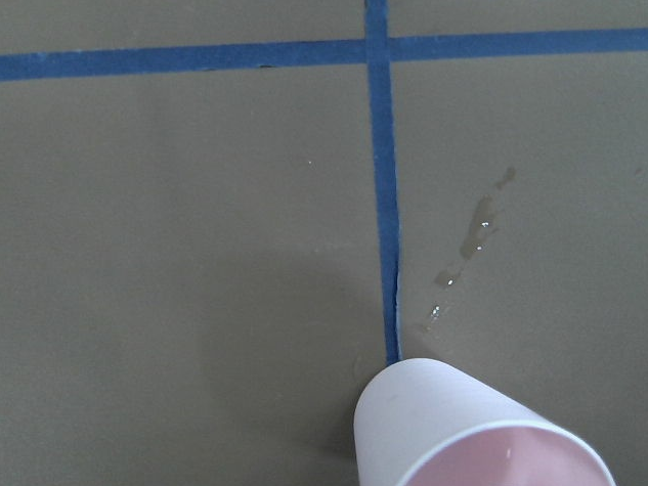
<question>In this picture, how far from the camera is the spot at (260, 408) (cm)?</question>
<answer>21.0 cm</answer>
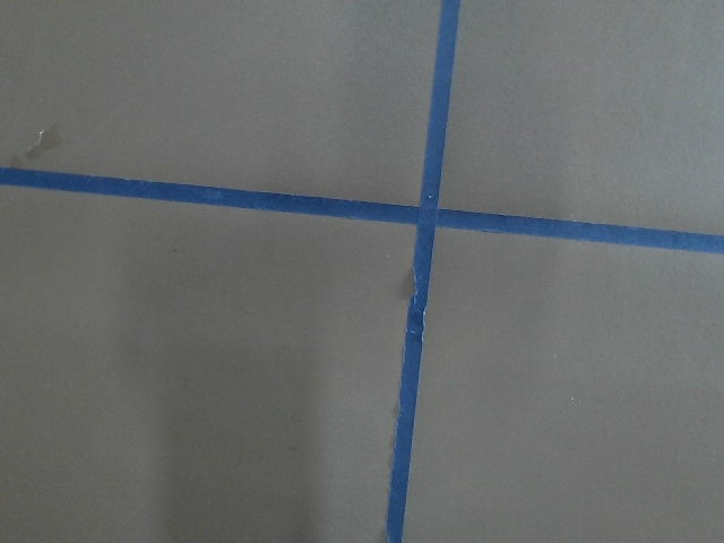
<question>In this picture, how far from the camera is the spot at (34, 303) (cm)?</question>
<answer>30.0 cm</answer>
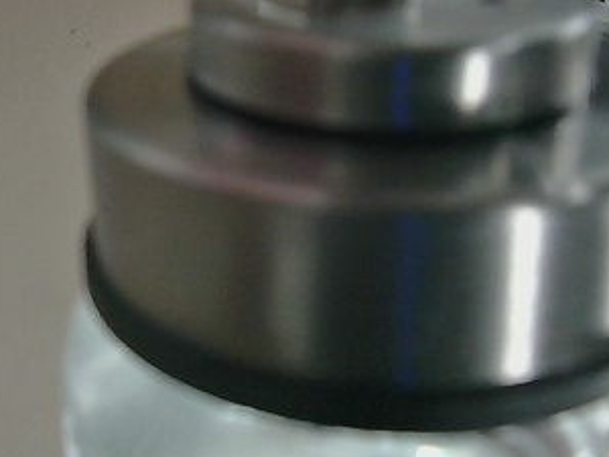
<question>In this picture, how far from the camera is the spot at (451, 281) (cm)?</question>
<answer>23.4 cm</answer>
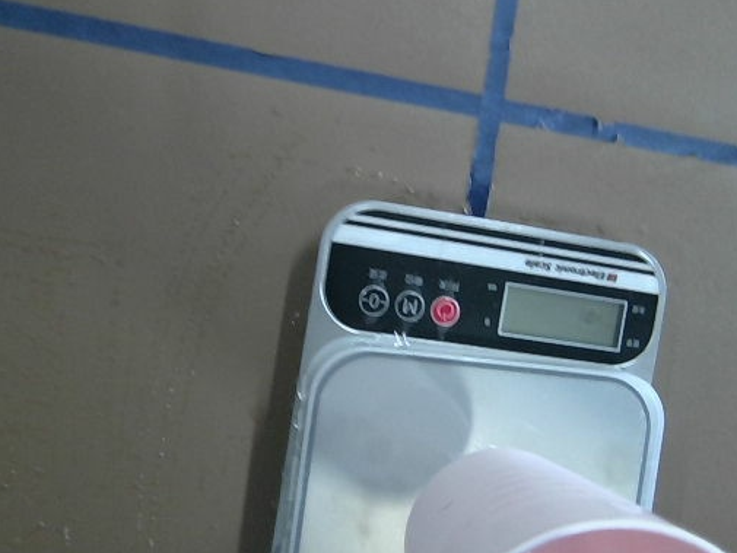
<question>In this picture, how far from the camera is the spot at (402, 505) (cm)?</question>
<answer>25.6 cm</answer>
